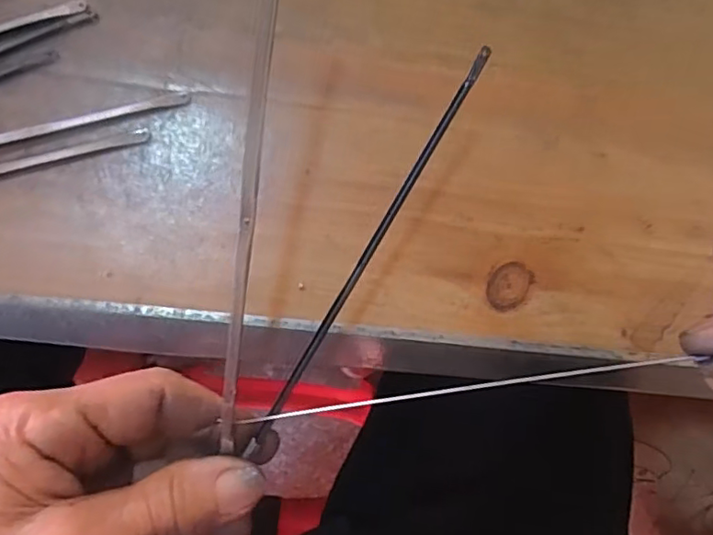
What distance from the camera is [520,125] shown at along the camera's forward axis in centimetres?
22.9

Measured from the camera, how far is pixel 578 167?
0.766 feet

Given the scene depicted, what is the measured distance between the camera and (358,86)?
0.732 ft

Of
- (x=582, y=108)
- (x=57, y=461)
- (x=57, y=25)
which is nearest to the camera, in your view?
(x=57, y=461)

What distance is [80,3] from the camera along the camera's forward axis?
211 mm

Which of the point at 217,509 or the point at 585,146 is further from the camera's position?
the point at 585,146

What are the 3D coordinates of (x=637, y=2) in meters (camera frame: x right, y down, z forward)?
(0.116, -0.110, 0.239)

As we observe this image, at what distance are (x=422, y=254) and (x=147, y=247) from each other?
10.4 centimetres

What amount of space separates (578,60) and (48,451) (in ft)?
0.766

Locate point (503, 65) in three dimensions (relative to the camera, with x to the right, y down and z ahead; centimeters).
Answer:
(5.8, -7.9, 22.8)

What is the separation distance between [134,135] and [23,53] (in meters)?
0.048

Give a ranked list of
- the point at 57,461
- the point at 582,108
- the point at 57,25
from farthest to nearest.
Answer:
1. the point at 582,108
2. the point at 57,25
3. the point at 57,461

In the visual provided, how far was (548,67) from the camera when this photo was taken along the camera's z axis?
0.759 ft

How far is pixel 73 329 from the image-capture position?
0.208 meters

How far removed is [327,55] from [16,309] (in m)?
0.148

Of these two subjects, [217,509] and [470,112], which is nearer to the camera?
[217,509]

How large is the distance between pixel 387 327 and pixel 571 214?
8.8 cm

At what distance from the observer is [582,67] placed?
0.768 ft

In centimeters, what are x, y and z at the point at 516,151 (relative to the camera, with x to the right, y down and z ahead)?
(6.4, -4.6, 22.9)

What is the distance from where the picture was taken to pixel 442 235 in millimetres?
225

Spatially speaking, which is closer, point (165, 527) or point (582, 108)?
point (165, 527)

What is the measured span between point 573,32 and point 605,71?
2.0 cm

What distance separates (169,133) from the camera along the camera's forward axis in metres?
0.215
